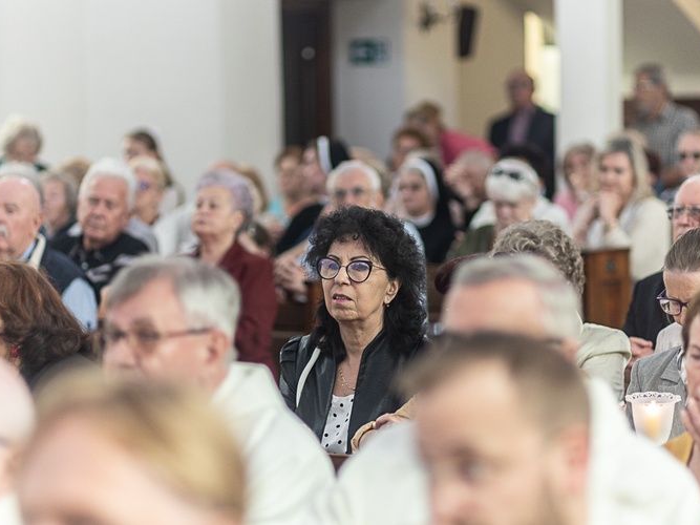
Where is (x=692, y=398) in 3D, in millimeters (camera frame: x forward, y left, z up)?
(4742, -667, -265)

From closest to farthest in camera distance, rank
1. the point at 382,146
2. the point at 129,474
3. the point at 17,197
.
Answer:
1. the point at 129,474
2. the point at 17,197
3. the point at 382,146

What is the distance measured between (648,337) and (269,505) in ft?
14.6

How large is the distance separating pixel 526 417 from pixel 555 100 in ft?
96.4

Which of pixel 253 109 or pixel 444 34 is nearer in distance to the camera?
pixel 253 109

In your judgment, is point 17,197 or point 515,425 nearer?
point 515,425

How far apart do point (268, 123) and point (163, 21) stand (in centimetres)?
140

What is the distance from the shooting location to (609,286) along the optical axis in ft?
38.3

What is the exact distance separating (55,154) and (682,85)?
8293 mm

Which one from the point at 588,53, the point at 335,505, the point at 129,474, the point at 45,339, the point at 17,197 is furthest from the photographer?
the point at 588,53

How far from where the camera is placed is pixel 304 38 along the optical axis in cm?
2428

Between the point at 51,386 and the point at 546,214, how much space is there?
9.46 m

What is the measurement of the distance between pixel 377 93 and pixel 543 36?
7.32 meters

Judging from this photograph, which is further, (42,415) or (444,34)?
(444,34)

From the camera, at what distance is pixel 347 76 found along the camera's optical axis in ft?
79.5

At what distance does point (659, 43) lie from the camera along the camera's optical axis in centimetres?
2429

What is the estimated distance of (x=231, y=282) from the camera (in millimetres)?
4771

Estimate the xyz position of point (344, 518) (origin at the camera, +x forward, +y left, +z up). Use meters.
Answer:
(3.85, 0.01, -0.40)

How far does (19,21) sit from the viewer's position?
60.1ft

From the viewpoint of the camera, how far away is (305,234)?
13.8m

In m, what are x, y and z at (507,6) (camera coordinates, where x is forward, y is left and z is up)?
(26.92, -1.74, 2.83)

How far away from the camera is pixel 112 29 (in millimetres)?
18754

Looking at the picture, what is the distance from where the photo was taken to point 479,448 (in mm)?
2863
